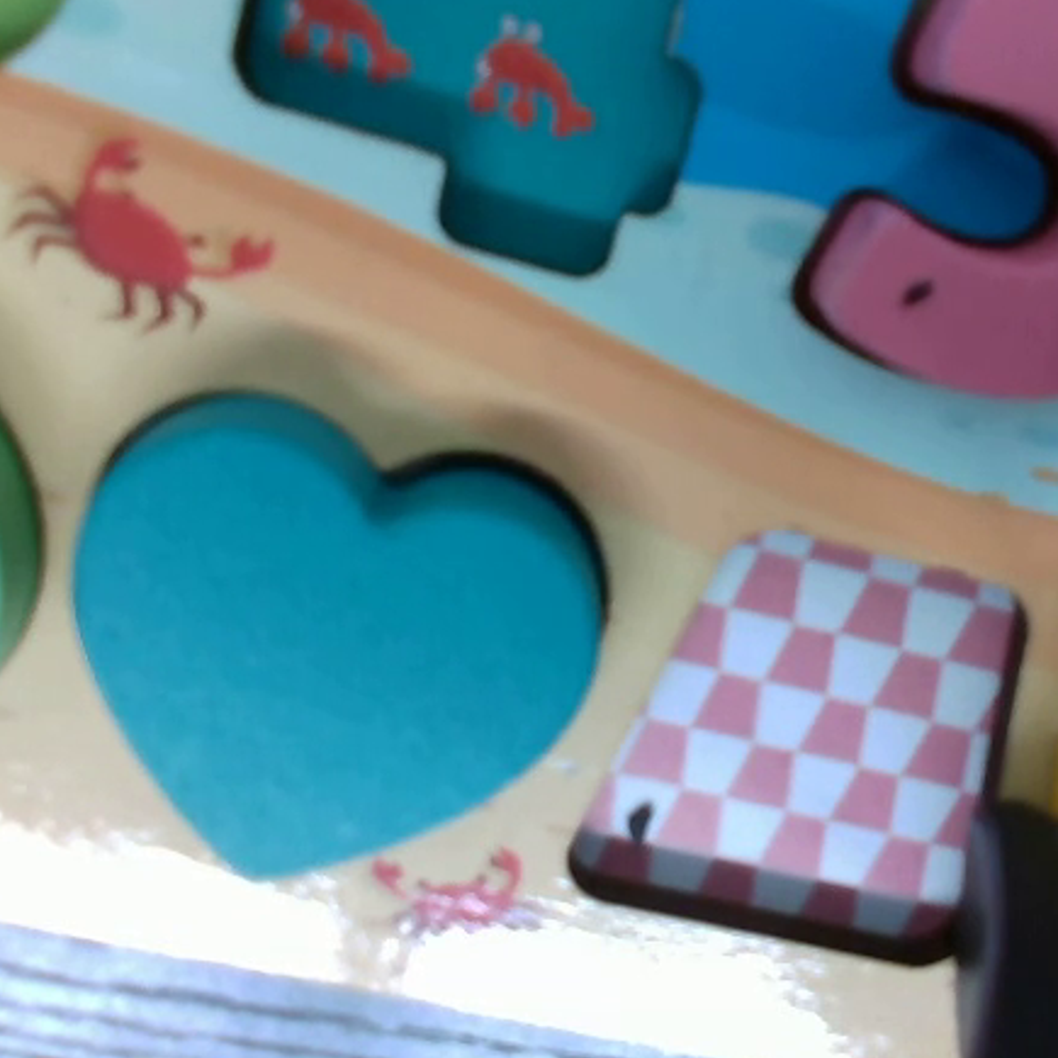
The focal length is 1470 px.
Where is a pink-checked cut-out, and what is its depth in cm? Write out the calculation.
Location: (825, 726)
Edge pixels: (650, 703), (996, 785)
Apparent size = sqrt((996 - 650)^2 + (785 - 703)^2) = 356 px
Physical size ≈ 2.8 cm
Depth = focal length * physical size / apparent size = 1470 * 2.8 / 356 = 11.6 cm
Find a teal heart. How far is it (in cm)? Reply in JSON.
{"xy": [310, 628], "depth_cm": 9.5}
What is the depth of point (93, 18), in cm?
8.8
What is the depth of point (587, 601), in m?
0.096
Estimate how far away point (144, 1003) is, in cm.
11.5
